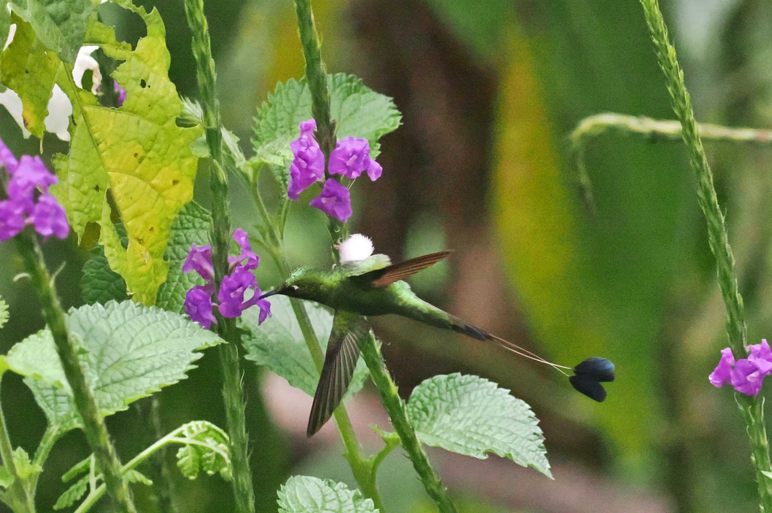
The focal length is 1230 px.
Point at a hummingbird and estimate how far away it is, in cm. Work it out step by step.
Pixel: (393, 298)
Edge pixels: (263, 295), (612, 366)
Size in pixels = sqrt((612 - 263)^2 + (366 - 295)^2) = 356 px
Physical size: about 11.9 cm
Distance from the camera = focal length * physical size / size in pixels = 1230 * 11.9 / 356 = 41.1 cm
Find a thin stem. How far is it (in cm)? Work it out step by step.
Pixel: (405, 426)
Edge pixels: (364, 342), (446, 512)
Size in pixels = sqrt((446 - 364)^2 + (512 - 342)^2) = 189 px
Physical size: about 6.1 cm
Distance from the camera = focal length * physical size / size in pixels = 1230 * 6.1 / 189 = 39.7 cm
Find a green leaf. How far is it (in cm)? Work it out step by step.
Pixel: (130, 157)
Edge pixels: (126, 0), (133, 298)
Size in pixels = sqrt((133 - 126)^2 + (298 - 0)^2) = 298 px
Physical size: about 10.7 cm
Distance from the camera = focal length * physical size / size in pixels = 1230 * 10.7 / 298 = 44.2 cm
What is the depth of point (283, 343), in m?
0.503
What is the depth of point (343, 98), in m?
0.493
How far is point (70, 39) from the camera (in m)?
0.401
